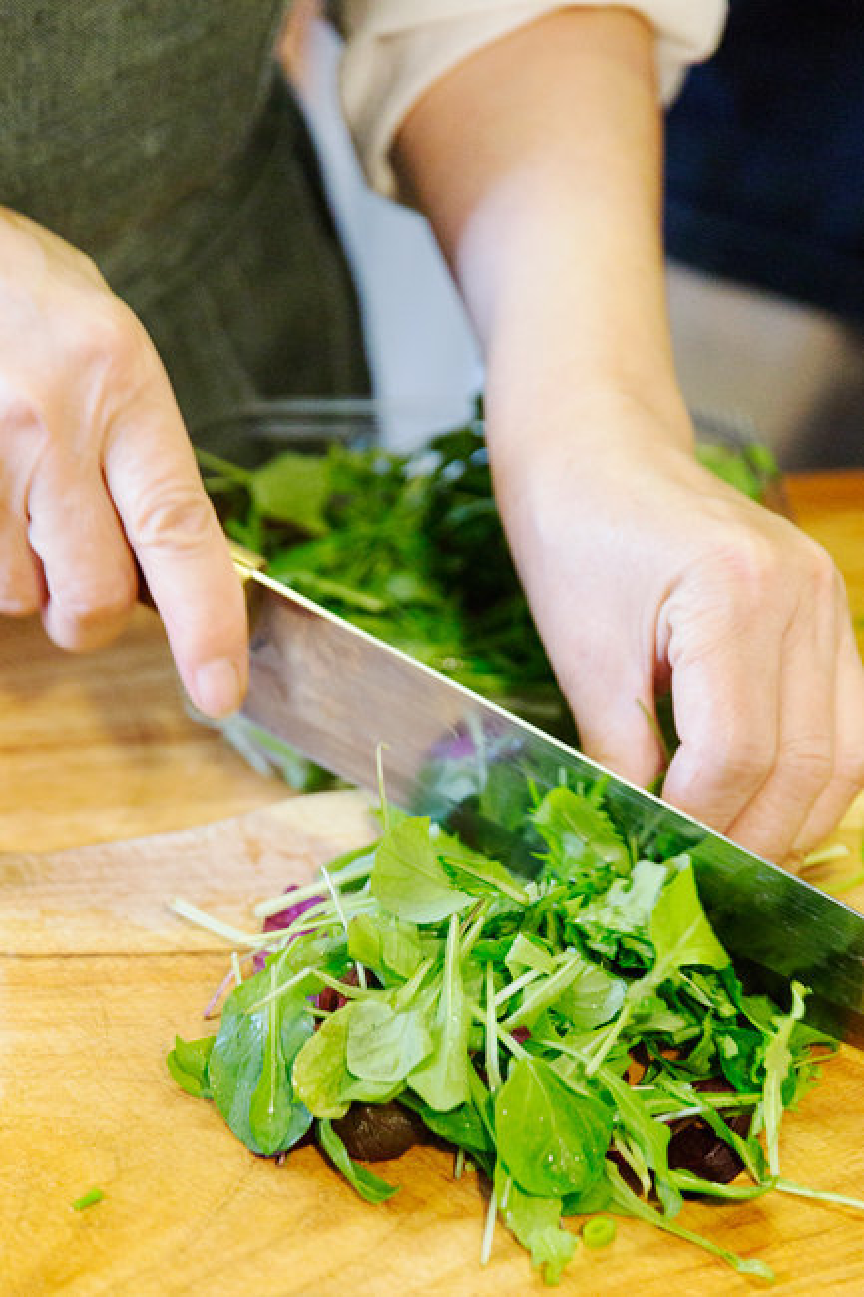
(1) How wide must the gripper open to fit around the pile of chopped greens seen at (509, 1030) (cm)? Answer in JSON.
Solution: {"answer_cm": 17.5}
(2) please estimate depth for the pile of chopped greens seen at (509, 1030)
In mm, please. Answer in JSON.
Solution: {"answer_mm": 511}
